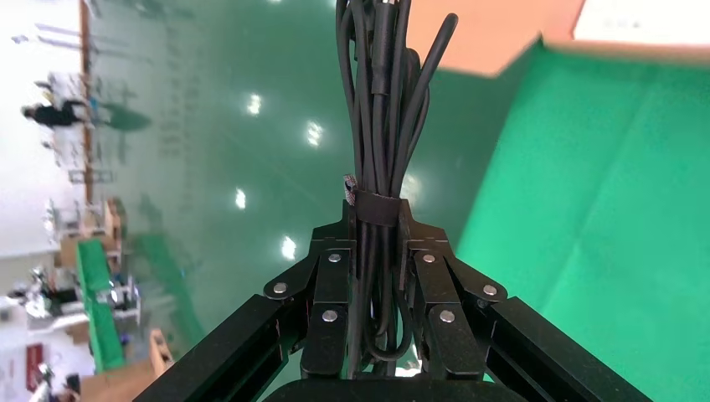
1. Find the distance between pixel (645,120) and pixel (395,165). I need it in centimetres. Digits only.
29.2
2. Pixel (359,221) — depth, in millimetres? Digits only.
152
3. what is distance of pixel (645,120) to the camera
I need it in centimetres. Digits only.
31.2
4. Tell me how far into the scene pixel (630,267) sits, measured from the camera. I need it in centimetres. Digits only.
32.9
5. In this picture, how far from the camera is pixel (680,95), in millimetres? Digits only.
295
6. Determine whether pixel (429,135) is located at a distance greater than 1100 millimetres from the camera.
nope
